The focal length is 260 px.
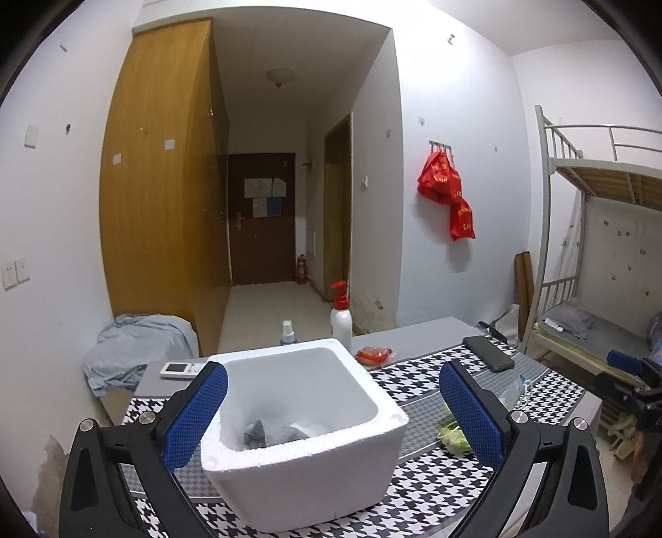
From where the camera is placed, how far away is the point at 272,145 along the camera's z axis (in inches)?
135.08

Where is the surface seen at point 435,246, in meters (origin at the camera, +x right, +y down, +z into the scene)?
(0.683, -0.282, 1.598)

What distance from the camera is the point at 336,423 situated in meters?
0.305

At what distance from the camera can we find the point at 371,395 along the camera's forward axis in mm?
229

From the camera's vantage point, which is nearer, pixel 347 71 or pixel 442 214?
pixel 442 214

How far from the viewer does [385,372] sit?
1.718 feet

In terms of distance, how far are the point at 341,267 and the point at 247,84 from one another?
2.418 metres

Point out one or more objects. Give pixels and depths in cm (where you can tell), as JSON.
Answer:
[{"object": "white foam box", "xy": [306, 447], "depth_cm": 16.5}, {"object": "bunk bed", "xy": [607, 341]}, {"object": "remote", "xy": [180, 369], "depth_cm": 47.5}, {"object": "grey sock", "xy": [271, 433], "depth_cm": 27.2}]

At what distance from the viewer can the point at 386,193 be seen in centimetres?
162.1

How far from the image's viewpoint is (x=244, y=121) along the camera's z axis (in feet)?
10.323

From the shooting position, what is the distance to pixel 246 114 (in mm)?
2868

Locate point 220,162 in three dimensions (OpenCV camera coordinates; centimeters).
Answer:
(-133.5, -148.4, 254.4)

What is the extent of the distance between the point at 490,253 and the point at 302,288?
8.584 feet

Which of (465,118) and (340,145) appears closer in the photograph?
(465,118)

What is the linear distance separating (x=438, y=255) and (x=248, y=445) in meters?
1.636

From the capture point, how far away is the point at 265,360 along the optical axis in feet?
0.983

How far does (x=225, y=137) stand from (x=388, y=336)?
344.5cm

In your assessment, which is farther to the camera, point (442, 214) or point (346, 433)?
point (442, 214)
